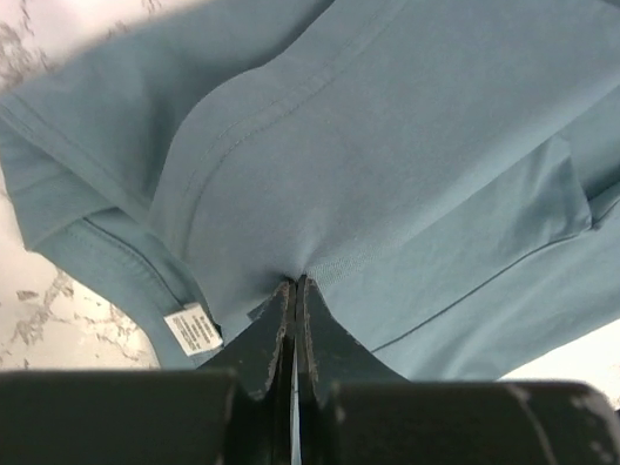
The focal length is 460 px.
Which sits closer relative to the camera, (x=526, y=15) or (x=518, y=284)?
(x=526, y=15)

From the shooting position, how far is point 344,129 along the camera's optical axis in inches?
7.43

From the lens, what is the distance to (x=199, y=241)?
179 millimetres

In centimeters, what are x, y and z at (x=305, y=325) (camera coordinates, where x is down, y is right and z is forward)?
(2.0, -0.1, 10.1)

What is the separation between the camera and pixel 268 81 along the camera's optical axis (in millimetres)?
191

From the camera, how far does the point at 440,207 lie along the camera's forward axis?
0.189 m

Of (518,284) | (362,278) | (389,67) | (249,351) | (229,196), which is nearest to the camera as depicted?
(249,351)

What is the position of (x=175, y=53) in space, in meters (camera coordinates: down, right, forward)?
(-0.076, -0.057, 0.192)

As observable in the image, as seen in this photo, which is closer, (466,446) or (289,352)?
(466,446)

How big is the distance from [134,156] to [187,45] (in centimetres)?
5.2

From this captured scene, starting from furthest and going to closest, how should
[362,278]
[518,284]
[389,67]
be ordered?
[518,284]
[362,278]
[389,67]

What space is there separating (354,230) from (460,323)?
0.146 meters

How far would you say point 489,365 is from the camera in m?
0.307

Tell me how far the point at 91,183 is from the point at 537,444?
0.634 feet

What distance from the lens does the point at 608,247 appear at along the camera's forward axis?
282mm

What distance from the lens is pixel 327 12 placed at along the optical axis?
0.655ft

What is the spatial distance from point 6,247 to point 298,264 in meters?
0.144

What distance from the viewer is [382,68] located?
198 mm

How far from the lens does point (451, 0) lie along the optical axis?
0.202 m

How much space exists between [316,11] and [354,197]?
89 millimetres

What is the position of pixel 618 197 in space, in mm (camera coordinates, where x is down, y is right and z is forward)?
(-20, 177, 264)

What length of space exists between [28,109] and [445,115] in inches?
6.60

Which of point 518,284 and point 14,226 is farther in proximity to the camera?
point 518,284
